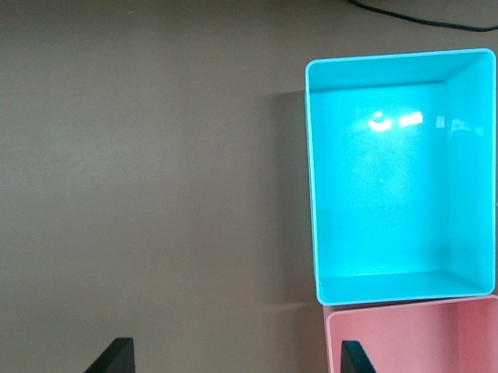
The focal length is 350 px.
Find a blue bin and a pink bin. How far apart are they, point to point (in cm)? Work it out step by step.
Blue bin: at (400, 125), depth ≈ 54.6 cm
Pink bin: at (437, 347), depth ≈ 57.1 cm
Offset across the image ≈ 36.1 cm
Depth offset = 57.1 − 54.6 = 2.5 cm
Total distance = √(offset across the image² + depth offset²) = √(36.1² + 2.5²) = 36.2 cm
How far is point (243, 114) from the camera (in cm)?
54.7
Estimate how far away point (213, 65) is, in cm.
54.1
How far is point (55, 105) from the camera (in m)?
0.550
